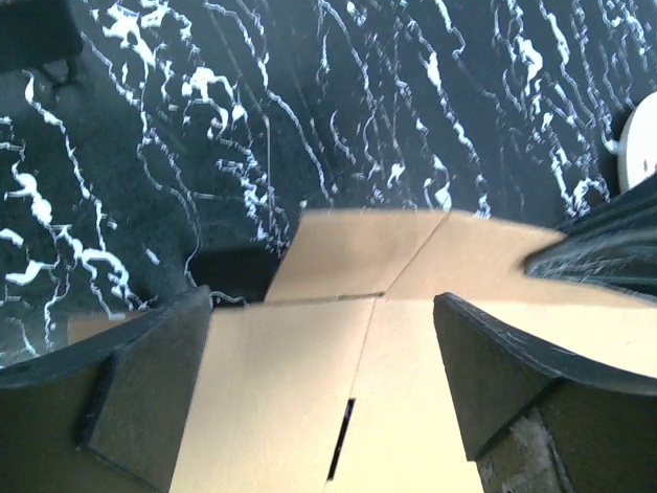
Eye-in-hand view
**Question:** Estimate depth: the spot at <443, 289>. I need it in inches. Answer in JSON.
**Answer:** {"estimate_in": 7.6}

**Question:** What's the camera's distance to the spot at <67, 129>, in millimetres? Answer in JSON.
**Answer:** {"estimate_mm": 227}

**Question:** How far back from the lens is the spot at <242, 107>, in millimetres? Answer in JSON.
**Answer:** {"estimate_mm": 269}

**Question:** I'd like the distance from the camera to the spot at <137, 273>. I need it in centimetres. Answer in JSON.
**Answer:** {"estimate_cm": 23.3}

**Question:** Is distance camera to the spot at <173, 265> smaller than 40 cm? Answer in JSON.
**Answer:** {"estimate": true}

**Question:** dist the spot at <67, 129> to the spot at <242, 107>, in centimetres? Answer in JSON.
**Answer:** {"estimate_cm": 10.3}

